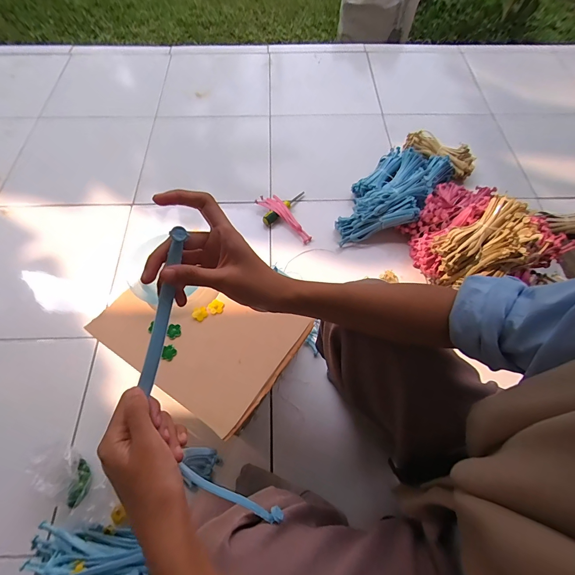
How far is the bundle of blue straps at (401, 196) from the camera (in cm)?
90.1
